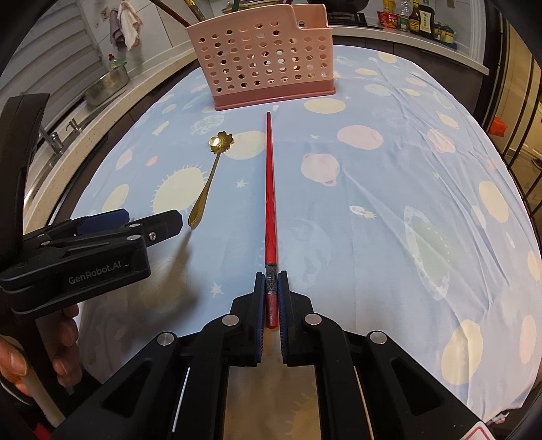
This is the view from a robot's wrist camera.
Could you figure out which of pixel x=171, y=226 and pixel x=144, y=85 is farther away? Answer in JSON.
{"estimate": "pixel x=144, y=85"}

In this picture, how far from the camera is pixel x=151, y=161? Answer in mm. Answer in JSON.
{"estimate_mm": 237}

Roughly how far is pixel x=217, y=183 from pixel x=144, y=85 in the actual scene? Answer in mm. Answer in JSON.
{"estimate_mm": 549}

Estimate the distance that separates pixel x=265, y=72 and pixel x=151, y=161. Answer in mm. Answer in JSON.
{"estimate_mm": 194}

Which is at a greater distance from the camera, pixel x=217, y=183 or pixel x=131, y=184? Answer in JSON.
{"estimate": "pixel x=131, y=184"}

